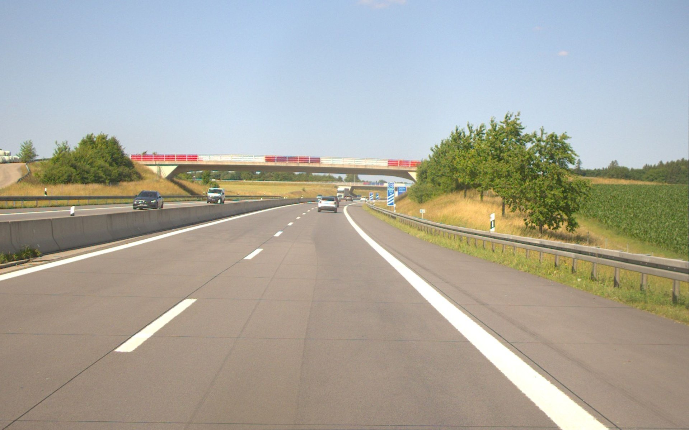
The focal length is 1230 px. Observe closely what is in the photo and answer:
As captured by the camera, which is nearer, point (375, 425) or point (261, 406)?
point (375, 425)

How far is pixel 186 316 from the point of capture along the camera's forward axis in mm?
15090

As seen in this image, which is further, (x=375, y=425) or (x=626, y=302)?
(x=626, y=302)

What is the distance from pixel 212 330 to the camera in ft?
44.8

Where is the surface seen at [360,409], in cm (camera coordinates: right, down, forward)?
(13, 143, 885)

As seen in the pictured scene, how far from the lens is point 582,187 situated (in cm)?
7549

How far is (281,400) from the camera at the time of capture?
30.2 feet

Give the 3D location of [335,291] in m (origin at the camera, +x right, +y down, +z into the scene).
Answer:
(-0.10, 1.28, 19.59)

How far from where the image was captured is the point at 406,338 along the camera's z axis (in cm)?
1328

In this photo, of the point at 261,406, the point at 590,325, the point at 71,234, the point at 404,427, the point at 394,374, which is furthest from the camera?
the point at 71,234

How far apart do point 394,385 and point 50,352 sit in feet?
12.2

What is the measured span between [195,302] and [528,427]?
9610mm

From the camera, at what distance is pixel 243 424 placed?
8254 millimetres

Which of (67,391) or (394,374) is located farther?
(394,374)

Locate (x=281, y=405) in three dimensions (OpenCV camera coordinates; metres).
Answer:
(-0.44, 1.41, 8.97)

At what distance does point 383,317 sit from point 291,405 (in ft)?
22.8

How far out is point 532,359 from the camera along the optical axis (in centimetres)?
1175

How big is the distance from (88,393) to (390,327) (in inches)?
221

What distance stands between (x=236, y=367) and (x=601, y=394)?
3.16 metres

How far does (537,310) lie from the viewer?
56.4 ft

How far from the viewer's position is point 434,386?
10014 mm

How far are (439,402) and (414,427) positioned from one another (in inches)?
39.8

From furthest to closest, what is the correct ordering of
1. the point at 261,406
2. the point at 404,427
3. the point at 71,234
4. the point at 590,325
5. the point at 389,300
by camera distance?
the point at 71,234 → the point at 389,300 → the point at 590,325 → the point at 261,406 → the point at 404,427
